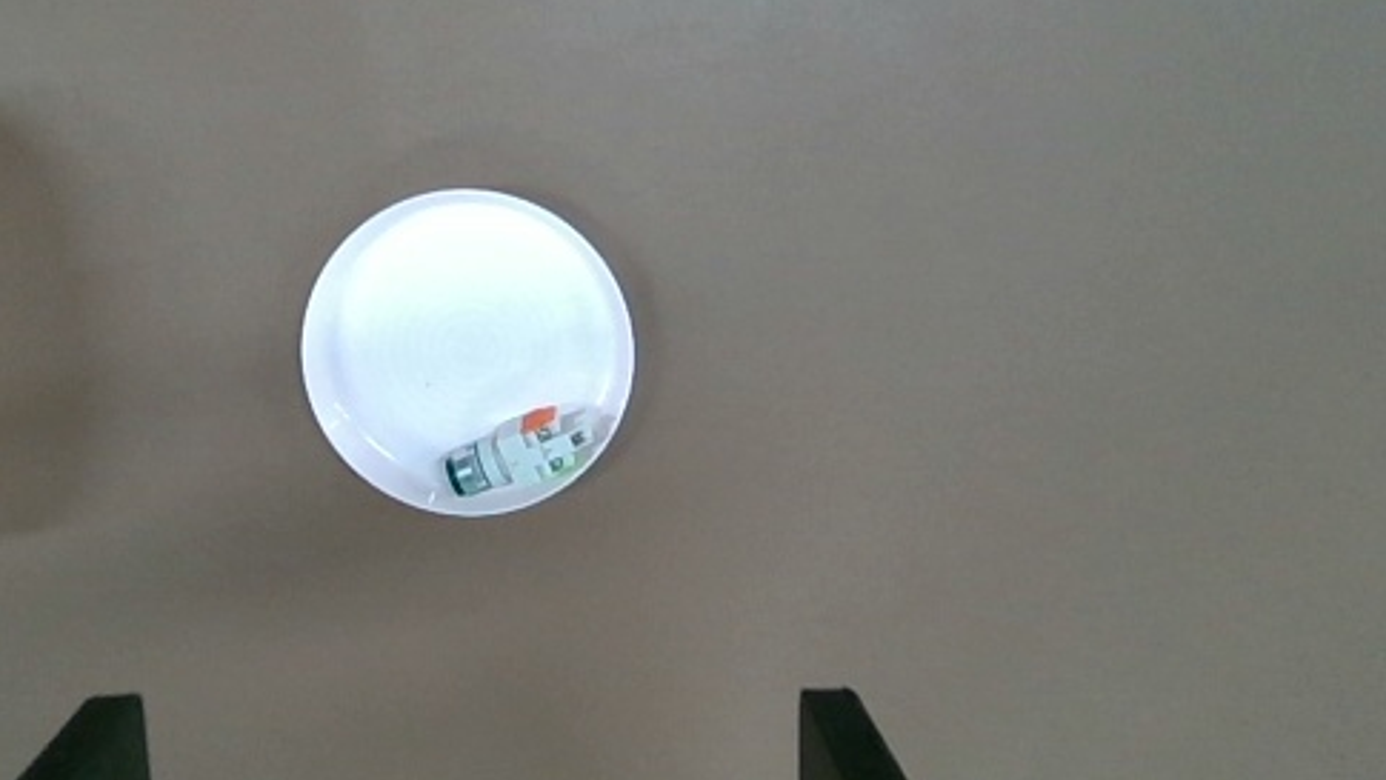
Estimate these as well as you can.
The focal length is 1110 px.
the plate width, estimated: 18.6 centimeters
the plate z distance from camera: 62.2 centimeters
